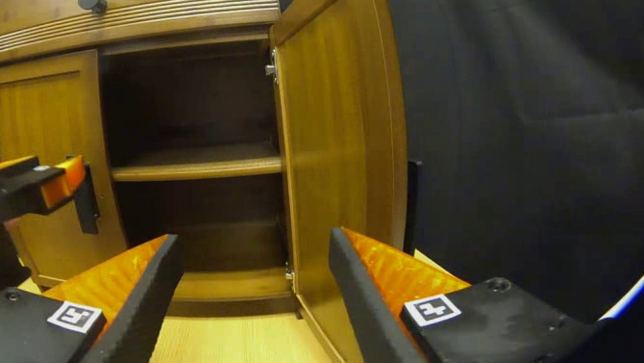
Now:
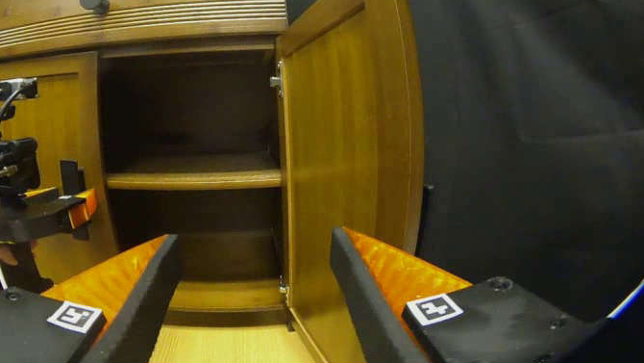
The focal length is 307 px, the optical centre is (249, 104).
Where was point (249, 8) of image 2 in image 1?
[242, 0]
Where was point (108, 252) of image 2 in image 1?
[113, 248]
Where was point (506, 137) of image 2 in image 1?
[506, 120]
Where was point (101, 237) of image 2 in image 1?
[109, 230]
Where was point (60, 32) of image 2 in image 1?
[60, 33]
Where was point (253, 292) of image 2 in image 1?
[259, 280]
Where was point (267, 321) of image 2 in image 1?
[275, 309]
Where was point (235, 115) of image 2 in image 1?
[237, 106]
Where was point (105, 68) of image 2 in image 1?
[105, 66]
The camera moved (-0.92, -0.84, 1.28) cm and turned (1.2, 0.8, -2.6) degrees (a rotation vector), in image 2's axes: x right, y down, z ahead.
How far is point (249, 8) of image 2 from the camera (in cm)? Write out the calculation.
In image 1: (242, 0)
Lens distortion: too large to triangulate
Depth ≈ 44.3 cm
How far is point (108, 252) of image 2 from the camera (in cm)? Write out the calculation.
In image 1: (113, 248)
Lens distortion: too large to triangulate
Depth ≈ 42.7 cm
